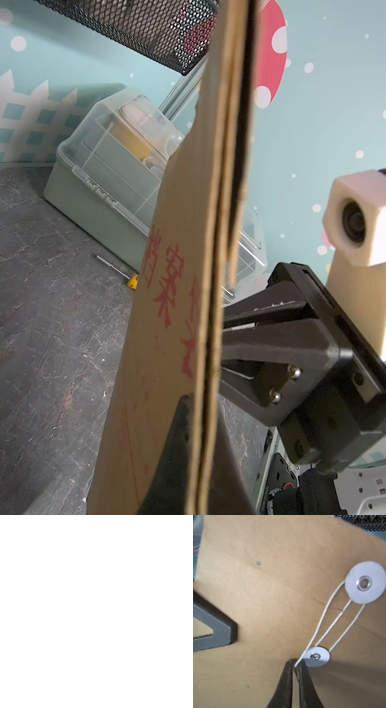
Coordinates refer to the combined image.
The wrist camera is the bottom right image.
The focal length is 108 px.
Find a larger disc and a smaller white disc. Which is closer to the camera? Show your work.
Larger disc: at (366, 582), depth ≈ 6.5 cm
Smaller white disc: at (317, 656), depth ≈ 8.6 cm
Compare the depths: 6.5 < 8.6
Closer: larger disc
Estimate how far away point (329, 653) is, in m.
0.085
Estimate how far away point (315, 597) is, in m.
0.073
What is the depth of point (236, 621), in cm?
8.6
